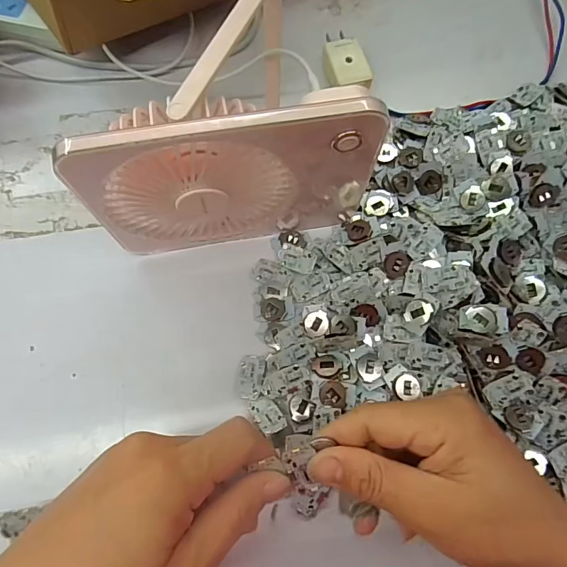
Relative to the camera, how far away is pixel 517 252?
0.31 metres

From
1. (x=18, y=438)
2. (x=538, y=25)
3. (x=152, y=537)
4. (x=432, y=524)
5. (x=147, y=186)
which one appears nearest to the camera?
(x=152, y=537)

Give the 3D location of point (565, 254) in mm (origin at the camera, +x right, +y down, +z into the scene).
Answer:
(200, -21, 302)

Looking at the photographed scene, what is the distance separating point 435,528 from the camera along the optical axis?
193 mm

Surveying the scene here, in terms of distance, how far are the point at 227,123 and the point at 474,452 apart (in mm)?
197

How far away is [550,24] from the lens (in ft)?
1.29

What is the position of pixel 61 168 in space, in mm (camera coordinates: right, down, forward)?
(-111, -57, 213)

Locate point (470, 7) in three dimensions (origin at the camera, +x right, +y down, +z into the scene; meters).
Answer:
(0.182, -0.269, 0.415)

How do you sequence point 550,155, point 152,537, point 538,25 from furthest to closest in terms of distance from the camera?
1. point 538,25
2. point 550,155
3. point 152,537

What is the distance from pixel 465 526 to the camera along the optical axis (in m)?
0.19

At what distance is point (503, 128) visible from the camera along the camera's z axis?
35.3 centimetres

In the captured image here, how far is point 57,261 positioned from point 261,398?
0.619 feet

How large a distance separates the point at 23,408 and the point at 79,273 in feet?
0.34

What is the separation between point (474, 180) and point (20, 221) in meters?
0.36

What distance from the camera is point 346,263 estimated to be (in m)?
0.32

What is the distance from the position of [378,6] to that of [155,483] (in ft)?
1.47

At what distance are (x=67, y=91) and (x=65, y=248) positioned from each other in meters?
0.15

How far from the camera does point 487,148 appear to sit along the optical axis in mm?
347

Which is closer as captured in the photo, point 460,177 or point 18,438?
point 18,438

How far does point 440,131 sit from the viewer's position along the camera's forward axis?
13.71 inches

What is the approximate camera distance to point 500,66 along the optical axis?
15.52 inches

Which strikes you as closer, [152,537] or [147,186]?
[152,537]

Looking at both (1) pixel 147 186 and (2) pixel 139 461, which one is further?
(1) pixel 147 186
